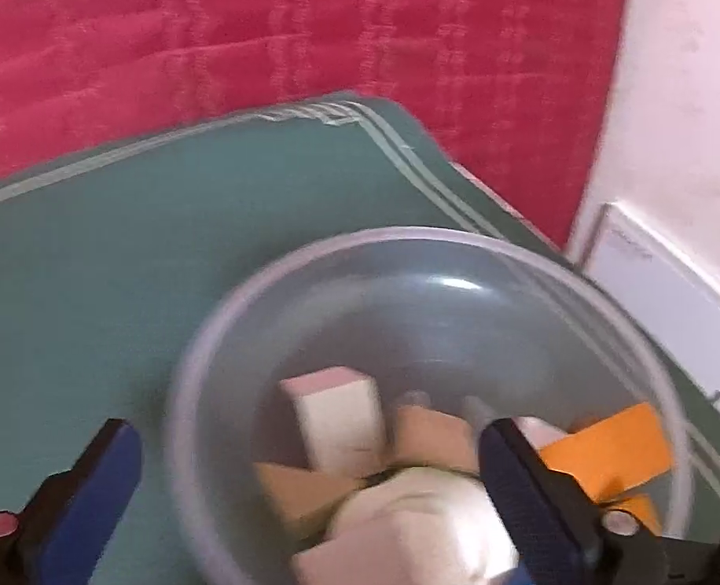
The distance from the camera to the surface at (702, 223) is 64.9 centimetres.
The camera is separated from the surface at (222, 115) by 43.0 centimetres.
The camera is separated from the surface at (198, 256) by 28.8 centimetres.
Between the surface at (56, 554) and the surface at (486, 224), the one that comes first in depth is the surface at (56, 554).
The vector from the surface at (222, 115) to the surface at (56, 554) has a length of 43.5 centimetres.
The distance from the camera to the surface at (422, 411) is 19.8 centimetres.
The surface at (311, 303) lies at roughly 23.7 centimetres from the camera.
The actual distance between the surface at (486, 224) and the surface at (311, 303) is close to 15.9 centimetres.
